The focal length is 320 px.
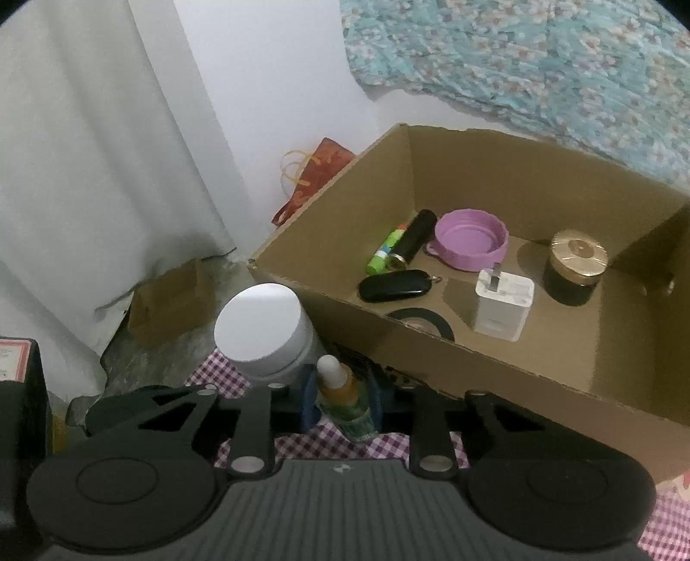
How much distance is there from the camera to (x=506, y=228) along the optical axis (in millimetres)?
295

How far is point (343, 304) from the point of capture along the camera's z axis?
0.152m

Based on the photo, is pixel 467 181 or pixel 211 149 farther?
pixel 211 149

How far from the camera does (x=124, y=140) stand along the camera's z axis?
27.81 inches

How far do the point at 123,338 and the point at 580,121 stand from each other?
1600 millimetres

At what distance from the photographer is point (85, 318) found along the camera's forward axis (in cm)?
84.0

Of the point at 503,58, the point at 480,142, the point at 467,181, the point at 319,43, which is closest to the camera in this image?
the point at 480,142

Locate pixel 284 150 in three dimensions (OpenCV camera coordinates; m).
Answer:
(-0.154, -0.386, 0.802)

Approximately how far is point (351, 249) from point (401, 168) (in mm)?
105

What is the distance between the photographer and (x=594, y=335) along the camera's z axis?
0.206 meters

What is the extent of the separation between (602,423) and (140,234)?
112.1cm

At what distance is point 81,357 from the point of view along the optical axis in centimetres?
82.5

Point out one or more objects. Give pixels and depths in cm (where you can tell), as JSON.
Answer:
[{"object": "purple-and-white checked cloth", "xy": [302, 440]}, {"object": "purple ribbed plastic lid", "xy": [470, 242], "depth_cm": 29.4}, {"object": "black oval key fob", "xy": [395, 287], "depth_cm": 27.5}, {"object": "small green glass dropper bottle", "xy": [352, 410]}, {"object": "gold lid", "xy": [576, 266], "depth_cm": 20.7}, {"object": "flat white lid", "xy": [263, 328], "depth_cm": 15.9}]

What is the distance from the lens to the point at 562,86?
0.547 meters

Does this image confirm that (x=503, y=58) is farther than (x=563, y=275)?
Yes

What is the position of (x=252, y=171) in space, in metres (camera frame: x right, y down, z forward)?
(-0.227, -0.311, 0.758)

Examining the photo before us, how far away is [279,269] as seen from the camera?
0.687ft

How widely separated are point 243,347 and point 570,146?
0.940m
